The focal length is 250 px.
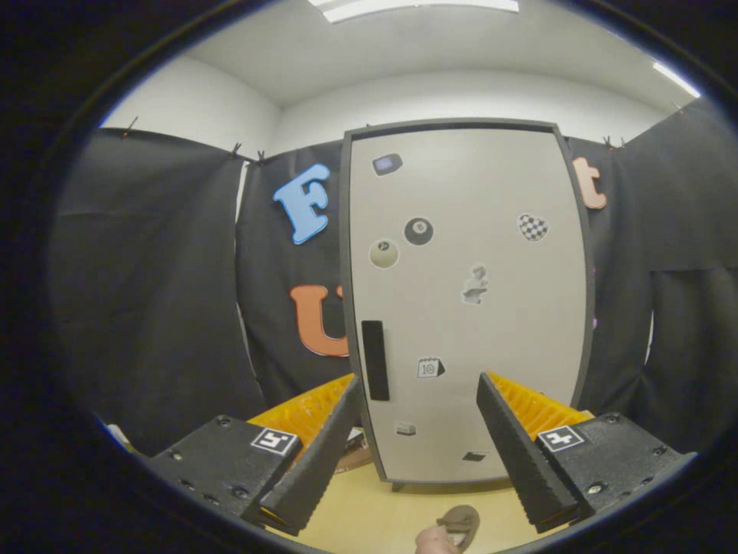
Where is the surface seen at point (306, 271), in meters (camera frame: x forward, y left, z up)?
(0.999, 0.255, 0.028)

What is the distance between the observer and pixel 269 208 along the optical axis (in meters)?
1.10

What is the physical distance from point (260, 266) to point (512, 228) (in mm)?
1011

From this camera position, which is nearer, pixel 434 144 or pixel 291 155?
pixel 434 144

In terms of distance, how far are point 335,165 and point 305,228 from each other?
1.128ft

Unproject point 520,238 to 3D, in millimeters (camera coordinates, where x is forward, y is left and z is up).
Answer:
(304, -209, 66)

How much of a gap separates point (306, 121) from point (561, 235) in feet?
5.91

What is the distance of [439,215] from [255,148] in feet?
5.01

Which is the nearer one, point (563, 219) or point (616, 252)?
point (563, 219)

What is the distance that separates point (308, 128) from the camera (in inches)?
54.57

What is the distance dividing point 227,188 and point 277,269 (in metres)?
0.54

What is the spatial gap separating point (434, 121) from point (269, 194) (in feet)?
3.23

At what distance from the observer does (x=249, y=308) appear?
1033 mm

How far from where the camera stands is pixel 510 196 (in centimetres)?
30.9

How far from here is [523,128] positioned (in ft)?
0.97

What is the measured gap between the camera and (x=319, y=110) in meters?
1.40

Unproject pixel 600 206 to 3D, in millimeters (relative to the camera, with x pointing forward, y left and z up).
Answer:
(708, -978, 380)

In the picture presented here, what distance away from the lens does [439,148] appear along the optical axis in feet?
1.14

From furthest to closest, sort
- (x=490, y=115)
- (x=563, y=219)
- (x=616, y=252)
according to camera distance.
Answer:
(x=490, y=115) → (x=616, y=252) → (x=563, y=219)

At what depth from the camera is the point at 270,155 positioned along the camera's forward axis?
3.892ft

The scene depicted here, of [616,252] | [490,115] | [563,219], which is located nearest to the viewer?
[563,219]

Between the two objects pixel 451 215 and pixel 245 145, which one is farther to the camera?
pixel 245 145

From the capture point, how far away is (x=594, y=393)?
66.9cm
